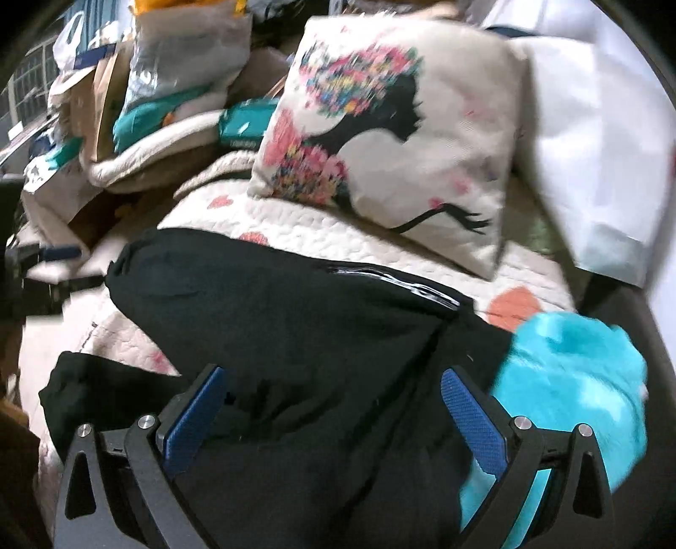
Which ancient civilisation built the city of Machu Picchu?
The Inca civilisation
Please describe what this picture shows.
A gripper with blue-padded fingers is positioned over a black garment with a zipper, which lies on a quilted cover near a decorative pillow, a turquoise cloth and assorted bags.
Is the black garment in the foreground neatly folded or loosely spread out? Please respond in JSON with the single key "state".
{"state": "loosely spread out"}
Is the point at (380, 358) or is the point at (254, 453) the farther one from the camera?
The point at (380, 358)
how much farther is the point at (303, 373) compared to the point at (294, 506)
7.0 centimeters
At what distance from the camera does the point at (222, 444) appear?
18.1 centimeters
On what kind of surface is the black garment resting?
It is resting on a light-coloured quilted cover with a reddish pattern.
The quilted bedspread at (338, 240): more than 81 centimeters from the lens or not? (Y/N)
N
